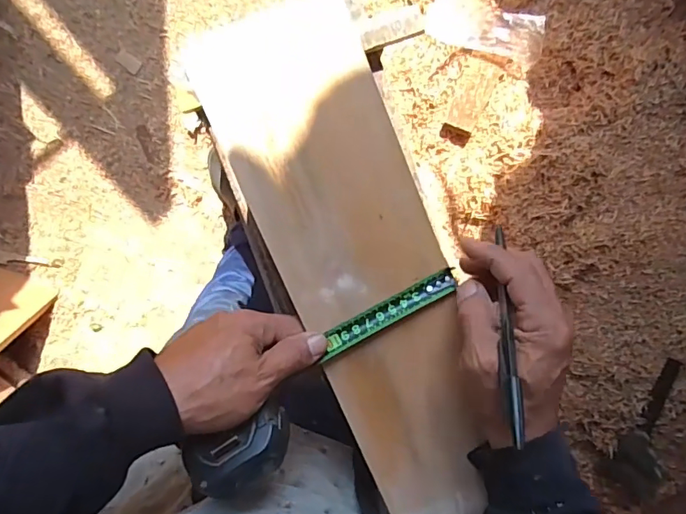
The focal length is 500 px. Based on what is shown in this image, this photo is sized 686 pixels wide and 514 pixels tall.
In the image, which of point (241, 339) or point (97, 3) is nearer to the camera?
point (241, 339)

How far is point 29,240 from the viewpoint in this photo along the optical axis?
3.811ft

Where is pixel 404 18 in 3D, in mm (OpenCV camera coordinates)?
(81, -313, 651)

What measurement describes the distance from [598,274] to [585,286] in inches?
1.27

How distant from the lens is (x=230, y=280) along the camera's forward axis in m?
0.83

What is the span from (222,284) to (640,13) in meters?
0.93

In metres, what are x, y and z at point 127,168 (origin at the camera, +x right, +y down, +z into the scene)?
(-0.497, -0.205, 1.143)

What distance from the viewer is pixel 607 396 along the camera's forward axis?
1016mm

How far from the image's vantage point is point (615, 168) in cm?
91.4

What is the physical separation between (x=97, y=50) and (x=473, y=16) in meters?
0.81

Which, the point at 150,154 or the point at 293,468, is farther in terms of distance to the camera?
the point at 150,154

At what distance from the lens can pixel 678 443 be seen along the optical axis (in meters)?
1.01

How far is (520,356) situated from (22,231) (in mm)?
1214

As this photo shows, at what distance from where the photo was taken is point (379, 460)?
1.273 ft

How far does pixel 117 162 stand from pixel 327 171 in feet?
3.15

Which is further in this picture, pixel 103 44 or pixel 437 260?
pixel 103 44

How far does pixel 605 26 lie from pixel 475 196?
1.299 feet

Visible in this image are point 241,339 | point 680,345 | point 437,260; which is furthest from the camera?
point 680,345

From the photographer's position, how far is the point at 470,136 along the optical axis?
3.322ft

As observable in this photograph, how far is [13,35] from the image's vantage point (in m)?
1.05

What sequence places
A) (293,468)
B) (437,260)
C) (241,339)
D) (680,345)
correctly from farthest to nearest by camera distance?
(680,345) > (293,468) > (437,260) > (241,339)

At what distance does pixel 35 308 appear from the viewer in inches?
44.24

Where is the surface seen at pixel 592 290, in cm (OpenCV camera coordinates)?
(48.8, 6.6, 97.4)
